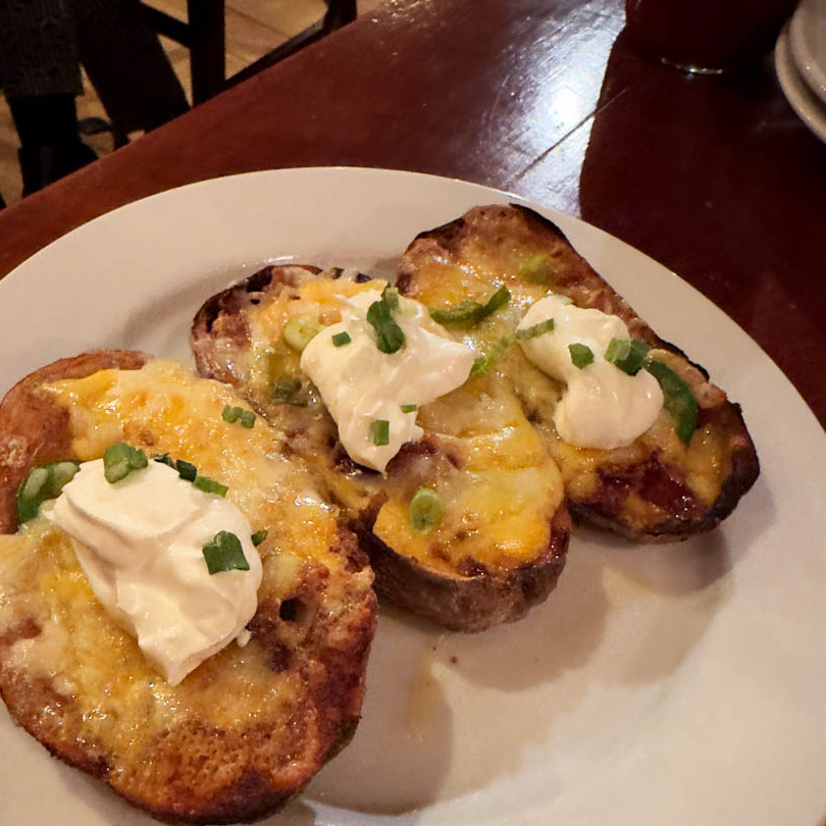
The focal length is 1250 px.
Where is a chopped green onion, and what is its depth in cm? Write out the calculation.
Position in the image: (675, 399)
Endpoints: (656, 359), (691, 437)
Size in the image = √((691 − 656)² + (437 − 359)²) = 85 px
Actual size ≈ 2.4 cm
Depth = focal length × actual size ÷ size in the image = 1250 × 2.4 ÷ 85 = 35.3 cm
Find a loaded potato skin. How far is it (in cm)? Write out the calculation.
Position in the image: (448, 460)
Endpoints: (220, 291), (547, 591)
Size in the image = √((547 − 220)² + (591 − 291)²) = 444 px
Actual size ≈ 11.9 cm
Depth = focal length × actual size ÷ size in the image = 1250 × 11.9 ÷ 444 = 33.5 cm
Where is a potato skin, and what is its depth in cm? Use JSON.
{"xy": [195, 739], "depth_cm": 29.0}
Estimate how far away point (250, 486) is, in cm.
31.9
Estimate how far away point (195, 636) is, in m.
0.287
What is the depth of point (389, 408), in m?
0.332
